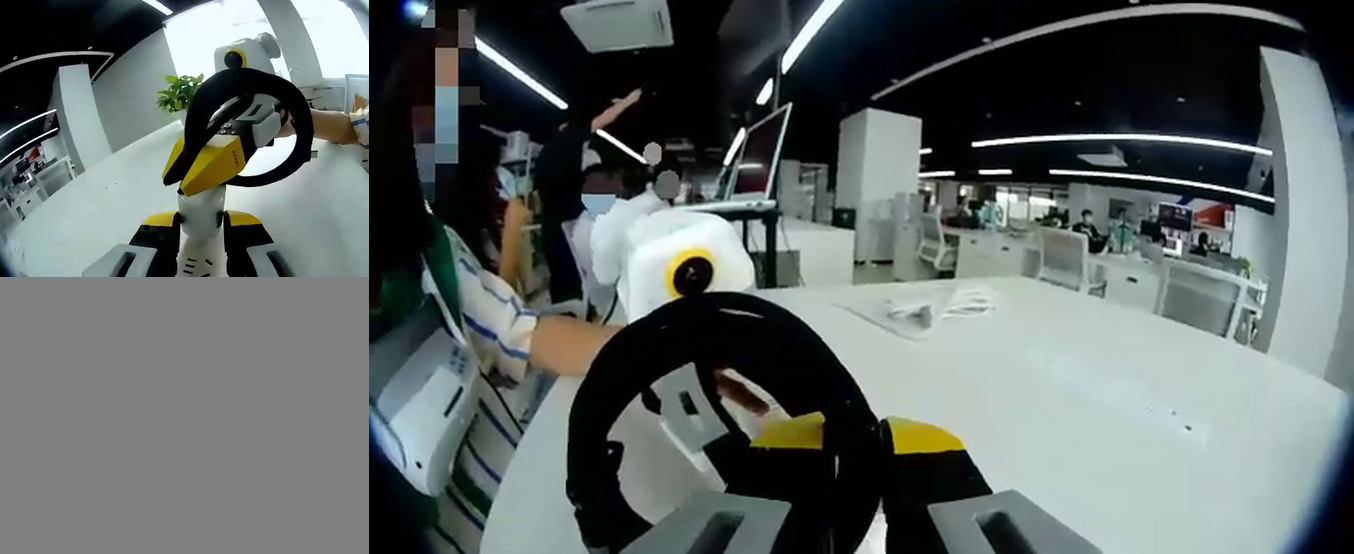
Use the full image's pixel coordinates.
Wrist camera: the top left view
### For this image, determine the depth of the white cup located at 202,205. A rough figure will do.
106mm

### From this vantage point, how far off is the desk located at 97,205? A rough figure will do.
300mm

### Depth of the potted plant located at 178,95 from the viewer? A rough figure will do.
808mm

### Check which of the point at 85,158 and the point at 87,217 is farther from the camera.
The point at 85,158

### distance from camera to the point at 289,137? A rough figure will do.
314mm

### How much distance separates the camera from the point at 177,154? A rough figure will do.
125mm

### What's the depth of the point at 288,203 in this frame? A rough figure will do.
136mm

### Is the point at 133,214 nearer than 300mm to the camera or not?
Yes

